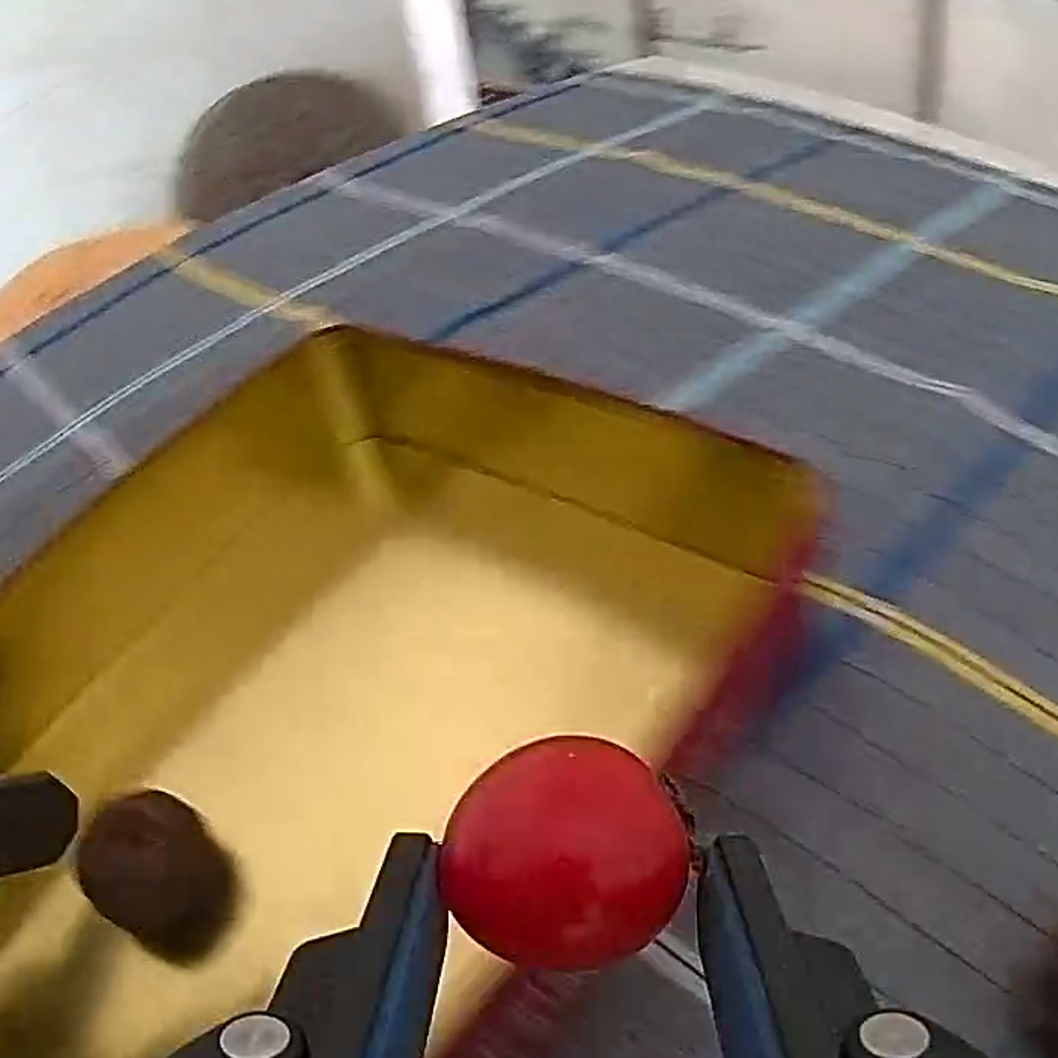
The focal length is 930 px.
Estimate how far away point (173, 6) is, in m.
1.229
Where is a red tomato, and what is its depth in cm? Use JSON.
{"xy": [562, 849], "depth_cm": 10.6}
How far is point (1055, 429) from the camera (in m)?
0.289
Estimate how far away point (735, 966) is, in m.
0.093
